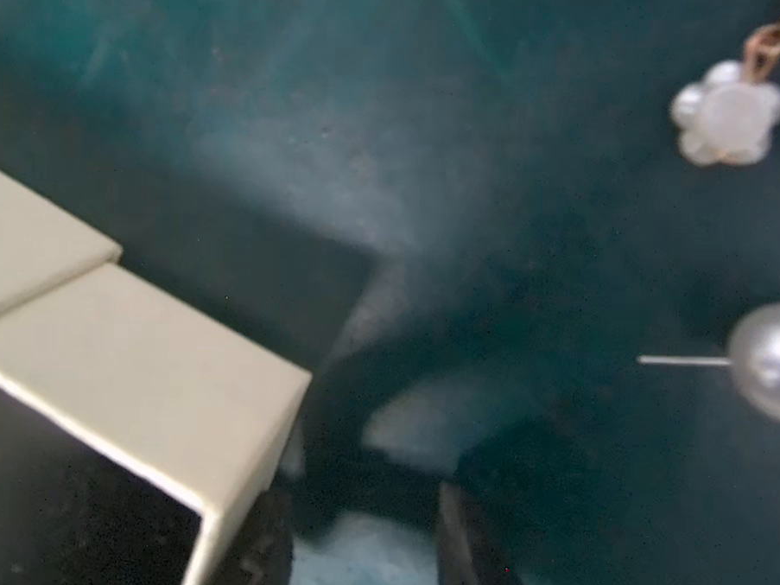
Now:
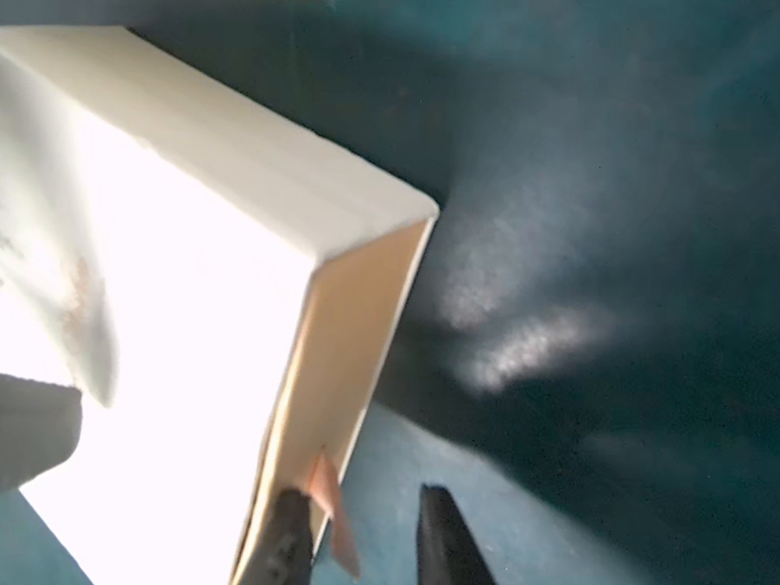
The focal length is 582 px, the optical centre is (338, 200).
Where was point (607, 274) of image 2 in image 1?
[241, 245]
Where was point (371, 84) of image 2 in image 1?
[11, 111]
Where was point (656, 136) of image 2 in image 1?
[246, 114]
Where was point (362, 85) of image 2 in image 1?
[3, 113]
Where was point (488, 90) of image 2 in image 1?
[111, 98]
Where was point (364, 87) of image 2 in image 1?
[6, 115]
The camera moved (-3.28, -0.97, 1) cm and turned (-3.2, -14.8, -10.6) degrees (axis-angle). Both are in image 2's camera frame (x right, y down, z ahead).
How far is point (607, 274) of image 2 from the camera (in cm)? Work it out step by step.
Match in image 1: (241, 245)
Lens distortion: small
Without the rotation = (241, 245) rotated by (3.2, 14.8, 10.6) degrees = (388, 208)
Shift in x = 388 - 607 = -219 px
Pixels from centre = 388 - 338 = 50 px
Depth = (focal length * move right - pixels from centre * move ahead) / shift = (582 * (-3.28) - 50 * 1) / (-219) = (-1908.96 - 50) / (-219) = -1958.96 / (-219) = 8.9 cm
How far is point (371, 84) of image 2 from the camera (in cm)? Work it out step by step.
Match in image 1: (11, 111)
Lens distortion: small
Without the rotation = (11, 111) rotated by (3.2, 14.8, 10.6) degrees = (206, 47)
Shift in x = 206 - 371 = -165 px
Pixels from centre = 206 - 338 = -132 px
Depth = (focal length * move right - pixels from centre * move ahead) / shift = (582 * (-3.28) - (-132) * 1) / (-165) = (-1908.96 - (-132)) / (-165) = -1776.96 / (-165) = 10.8 cm
